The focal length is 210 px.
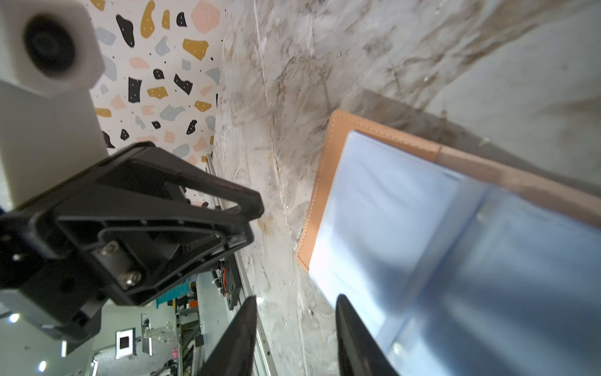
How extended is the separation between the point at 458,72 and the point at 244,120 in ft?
0.93

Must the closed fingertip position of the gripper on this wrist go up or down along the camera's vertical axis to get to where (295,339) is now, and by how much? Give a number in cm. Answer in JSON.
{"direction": "down", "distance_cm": 8.2}

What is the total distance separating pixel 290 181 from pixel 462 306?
0.492ft

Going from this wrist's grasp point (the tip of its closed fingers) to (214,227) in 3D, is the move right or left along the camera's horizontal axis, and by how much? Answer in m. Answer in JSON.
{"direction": "left", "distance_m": 0.041}

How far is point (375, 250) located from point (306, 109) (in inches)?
4.80

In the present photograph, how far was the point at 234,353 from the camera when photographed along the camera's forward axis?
0.207ft

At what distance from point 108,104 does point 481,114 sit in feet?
2.16

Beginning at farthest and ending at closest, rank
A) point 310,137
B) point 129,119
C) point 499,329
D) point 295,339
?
1. point 129,119
2. point 295,339
3. point 310,137
4. point 499,329

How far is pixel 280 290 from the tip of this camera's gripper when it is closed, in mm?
136

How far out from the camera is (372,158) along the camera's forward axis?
99 millimetres

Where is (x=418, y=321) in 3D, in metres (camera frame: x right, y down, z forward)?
(0.050, 0.052, 0.087)

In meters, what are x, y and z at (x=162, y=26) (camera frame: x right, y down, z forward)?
(-0.289, -0.321, 0.450)

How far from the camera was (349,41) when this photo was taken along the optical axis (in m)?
0.14

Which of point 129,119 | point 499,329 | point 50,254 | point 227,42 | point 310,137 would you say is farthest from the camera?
point 129,119

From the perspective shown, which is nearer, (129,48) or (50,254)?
(50,254)

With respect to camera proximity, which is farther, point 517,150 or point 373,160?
point 373,160

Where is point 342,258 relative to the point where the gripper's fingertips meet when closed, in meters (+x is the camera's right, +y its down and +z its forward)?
(0.027, -0.012, 0.025)

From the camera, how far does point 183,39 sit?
47.4 cm

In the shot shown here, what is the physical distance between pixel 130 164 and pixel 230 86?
0.32 meters

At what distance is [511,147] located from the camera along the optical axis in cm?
7.2

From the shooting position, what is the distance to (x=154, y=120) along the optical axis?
1.738ft

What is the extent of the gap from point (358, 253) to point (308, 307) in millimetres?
94

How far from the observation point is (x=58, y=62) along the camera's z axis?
0.09 meters

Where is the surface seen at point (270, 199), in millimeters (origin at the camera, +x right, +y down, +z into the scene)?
(-31, 14, 241)

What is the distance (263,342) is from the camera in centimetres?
25.9

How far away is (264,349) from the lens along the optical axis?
0.26 metres

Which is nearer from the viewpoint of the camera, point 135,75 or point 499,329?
point 499,329
